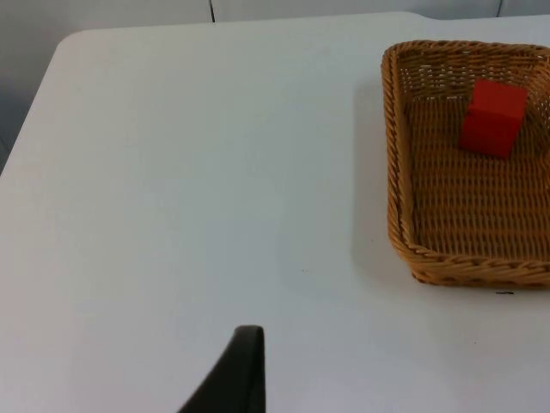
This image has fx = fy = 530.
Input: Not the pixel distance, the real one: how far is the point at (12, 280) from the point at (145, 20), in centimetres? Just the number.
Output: 42.2
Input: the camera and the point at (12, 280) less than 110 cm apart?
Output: yes
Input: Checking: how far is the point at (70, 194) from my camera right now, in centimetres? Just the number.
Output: 54.2
